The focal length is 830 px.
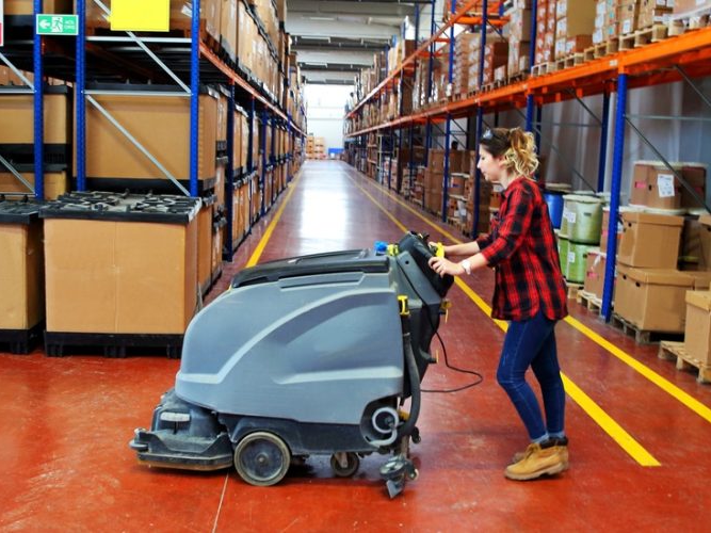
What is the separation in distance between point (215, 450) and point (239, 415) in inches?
8.8

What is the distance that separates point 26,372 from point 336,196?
57.4ft

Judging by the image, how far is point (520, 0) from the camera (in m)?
11.2

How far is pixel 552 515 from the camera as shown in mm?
3643

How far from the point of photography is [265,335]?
3588 millimetres

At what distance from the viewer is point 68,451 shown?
411cm

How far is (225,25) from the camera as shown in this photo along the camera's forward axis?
8.54m

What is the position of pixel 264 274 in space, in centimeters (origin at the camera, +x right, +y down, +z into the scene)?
(-40, 4, 368)

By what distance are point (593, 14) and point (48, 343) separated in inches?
251

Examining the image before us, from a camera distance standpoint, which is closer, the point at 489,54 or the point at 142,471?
the point at 142,471

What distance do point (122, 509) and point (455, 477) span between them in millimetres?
1575

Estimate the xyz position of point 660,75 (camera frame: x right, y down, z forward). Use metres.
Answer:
(3.28, -2.06, 8.95)

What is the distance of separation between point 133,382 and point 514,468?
2562 millimetres

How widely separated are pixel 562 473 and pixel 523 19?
8.25m

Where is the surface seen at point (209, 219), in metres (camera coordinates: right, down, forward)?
(-1.39, -0.45, 7.84)

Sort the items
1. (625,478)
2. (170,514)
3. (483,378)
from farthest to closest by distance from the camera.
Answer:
(483,378)
(625,478)
(170,514)

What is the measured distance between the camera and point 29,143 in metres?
7.06

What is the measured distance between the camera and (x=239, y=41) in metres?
9.89

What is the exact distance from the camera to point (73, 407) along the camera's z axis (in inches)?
187

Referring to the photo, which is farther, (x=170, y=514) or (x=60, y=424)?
(x=60, y=424)

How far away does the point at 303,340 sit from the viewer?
3578 millimetres

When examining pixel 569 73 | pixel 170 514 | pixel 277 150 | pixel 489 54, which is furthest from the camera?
pixel 277 150

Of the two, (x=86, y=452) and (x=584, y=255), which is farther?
(x=584, y=255)
